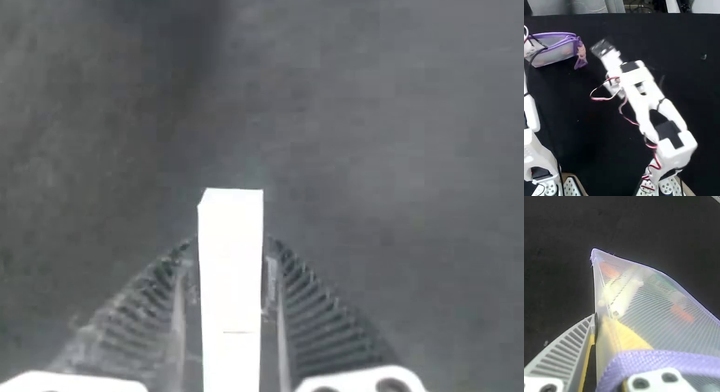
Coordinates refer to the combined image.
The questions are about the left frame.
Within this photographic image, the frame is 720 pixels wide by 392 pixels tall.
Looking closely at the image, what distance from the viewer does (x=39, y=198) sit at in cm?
16.6

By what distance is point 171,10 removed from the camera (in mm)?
159

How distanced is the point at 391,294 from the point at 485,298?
4.0 centimetres

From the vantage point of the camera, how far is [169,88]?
163 mm

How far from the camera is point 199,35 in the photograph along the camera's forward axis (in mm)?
161

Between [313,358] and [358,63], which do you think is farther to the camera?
[358,63]

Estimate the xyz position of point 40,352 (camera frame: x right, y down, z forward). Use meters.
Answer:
(-0.092, 0.065, 0.175)

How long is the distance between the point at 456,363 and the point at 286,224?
0.097 meters

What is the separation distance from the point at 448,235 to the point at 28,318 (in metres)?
0.177

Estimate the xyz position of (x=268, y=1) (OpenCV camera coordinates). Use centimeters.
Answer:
(0.2, -7.2, 15.8)

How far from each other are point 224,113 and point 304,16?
0.047 m

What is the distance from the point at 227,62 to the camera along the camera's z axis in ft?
0.534

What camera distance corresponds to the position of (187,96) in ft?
0.539

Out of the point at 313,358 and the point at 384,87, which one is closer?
the point at 313,358

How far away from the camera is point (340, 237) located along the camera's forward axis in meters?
0.173

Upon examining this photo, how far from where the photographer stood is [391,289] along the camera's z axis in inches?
7.03

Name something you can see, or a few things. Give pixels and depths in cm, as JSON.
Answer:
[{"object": "white rectangular eraser", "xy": [229, 285], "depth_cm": 12.2}]
